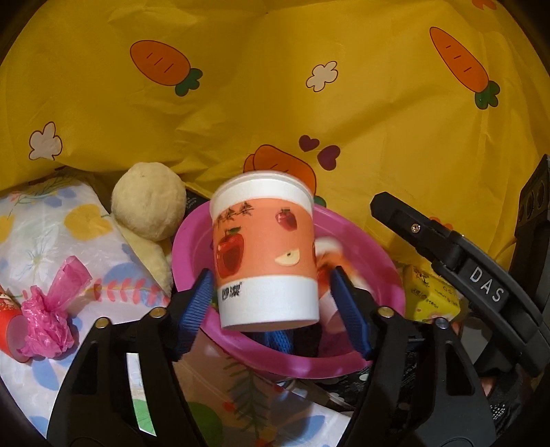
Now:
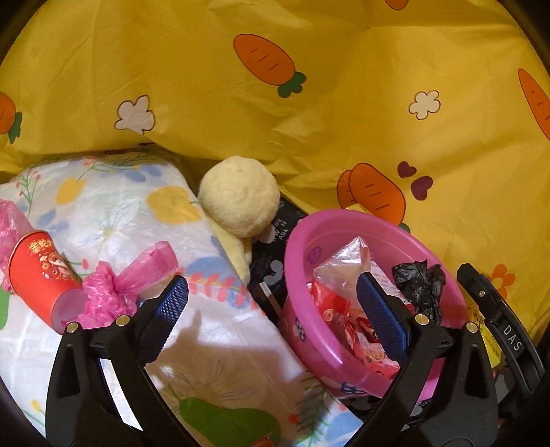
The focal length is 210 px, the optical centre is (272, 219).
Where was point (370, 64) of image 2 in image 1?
[267, 47]
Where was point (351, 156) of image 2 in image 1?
[253, 141]
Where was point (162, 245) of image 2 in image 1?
[71, 259]
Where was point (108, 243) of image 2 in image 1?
[39, 271]
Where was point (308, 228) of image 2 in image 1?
[198, 218]
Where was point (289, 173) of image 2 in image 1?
[198, 168]
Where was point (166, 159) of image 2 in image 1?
[80, 179]
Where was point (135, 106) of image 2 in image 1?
[43, 134]
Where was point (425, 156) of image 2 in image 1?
[327, 126]
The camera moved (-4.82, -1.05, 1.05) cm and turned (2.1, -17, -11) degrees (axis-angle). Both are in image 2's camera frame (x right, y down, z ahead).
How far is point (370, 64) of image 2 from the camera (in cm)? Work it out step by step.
Match in image 1: (267, 47)
Lens distortion: too large to triangulate
Depth by eye ≈ 30.5 cm
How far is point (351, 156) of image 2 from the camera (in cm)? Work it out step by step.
Match in image 1: (253, 141)
Lens distortion: too large to triangulate
Depth by eye ≈ 38.8 cm
